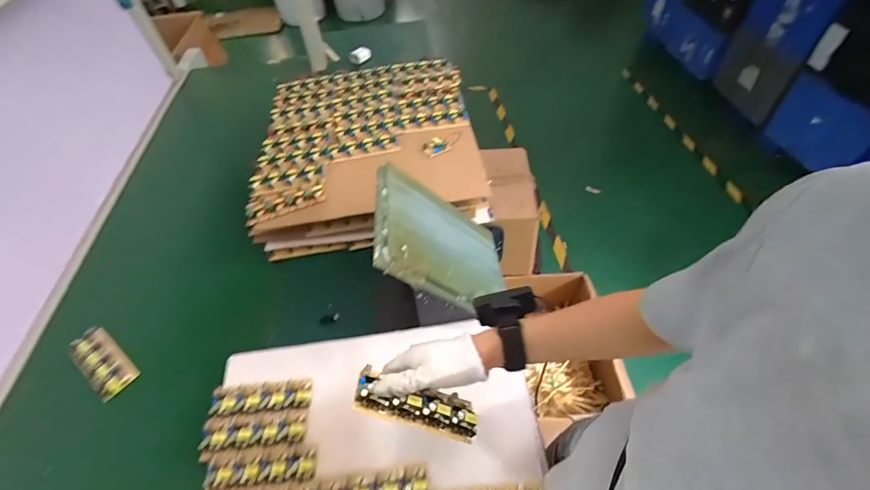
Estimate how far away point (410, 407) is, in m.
0.408
